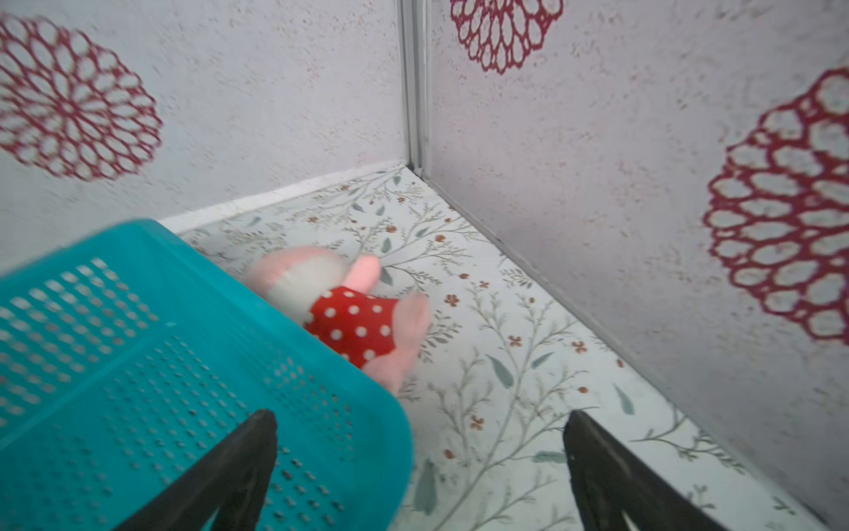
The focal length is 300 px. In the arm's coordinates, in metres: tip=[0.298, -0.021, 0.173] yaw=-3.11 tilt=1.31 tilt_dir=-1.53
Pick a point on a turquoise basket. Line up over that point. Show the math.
Turquoise basket: at (146, 352)
Where the gripper would land: (435, 526)
Offset right in the picture ≈ -0.290 m
Offset up in the picture ≈ 0.133 m
Picture right, in the arm's axes = (cos(yaw), sin(yaw)) = (cos(-3.11), sin(-3.11)) = (-1.000, -0.032)
Picture up, in the arm's axes = (-sin(yaw), cos(yaw)) = (0.032, -1.000)
Move = offset right × picture right + offset up × picture up = -0.290 × (-1.000, -0.032) + 0.133 × (0.032, -1.000) = (0.294, -0.124) m
Target = tip + move = (0.298, -0.021) + (0.294, -0.124) = (0.592, -0.145) m
Distance to move = √(0.294² + (-0.124)²) = 0.319 m
Already lined up (within 0.02 m)? 0.319 ≥ 0.02, so no
